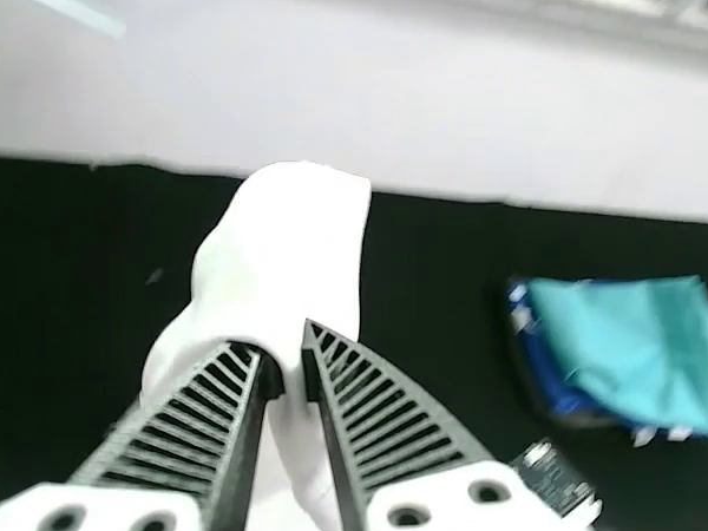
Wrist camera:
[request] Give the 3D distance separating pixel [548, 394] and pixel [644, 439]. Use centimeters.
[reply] 8.6
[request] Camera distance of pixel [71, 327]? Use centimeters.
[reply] 50.7
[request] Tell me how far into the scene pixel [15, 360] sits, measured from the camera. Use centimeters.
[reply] 48.2
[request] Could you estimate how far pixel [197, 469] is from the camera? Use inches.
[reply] 3.3
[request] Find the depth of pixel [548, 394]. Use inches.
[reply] 20.6
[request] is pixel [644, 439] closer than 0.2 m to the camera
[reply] no
